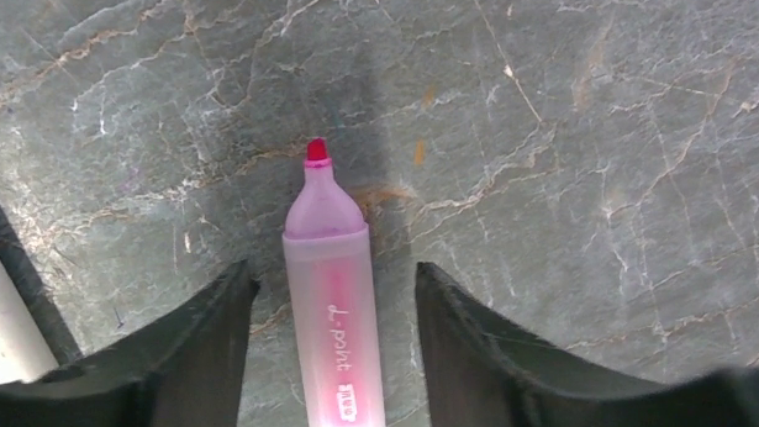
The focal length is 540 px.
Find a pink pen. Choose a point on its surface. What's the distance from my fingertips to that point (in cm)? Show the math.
Where the fingertips would meet: pixel (333, 273), depth ~ 15.0 cm
Pink pen: pixel (325, 228), depth ~ 14.1 cm
Ahead = object depth - fingertip depth = 14.1 - 15.0 = -0.9 cm
Right of the fingertips ~ -0.2 cm
Down from the fingertips ~ -1.3 cm
Total distance = sqrt(ahead**2 + right**2 + down**2) = sqrt((-0.9)**2 + (-0.2)**2 + (-1.3)**2) = 1.6 cm
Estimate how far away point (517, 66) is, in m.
0.15
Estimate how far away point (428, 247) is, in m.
0.16
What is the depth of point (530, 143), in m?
0.16
